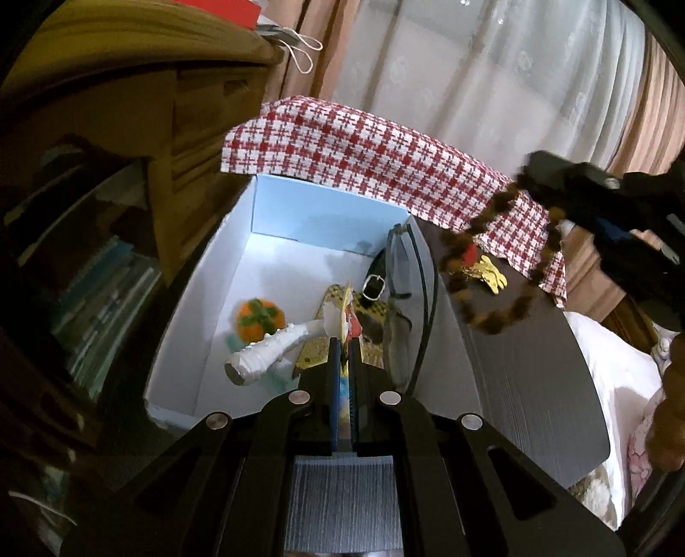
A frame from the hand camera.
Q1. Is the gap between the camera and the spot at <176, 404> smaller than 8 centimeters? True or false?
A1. False

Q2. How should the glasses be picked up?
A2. Gently by the frame, without touching the lenses.

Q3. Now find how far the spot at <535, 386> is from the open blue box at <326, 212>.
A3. My estimate is 30.4 centimeters.

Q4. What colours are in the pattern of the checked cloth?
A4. The checked cloth is red and white.

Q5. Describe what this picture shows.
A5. A gripper reaches over an open box holding a few small items, with a checked cloth behind it, a wooden cabinet to the left and a curtained window in the background.

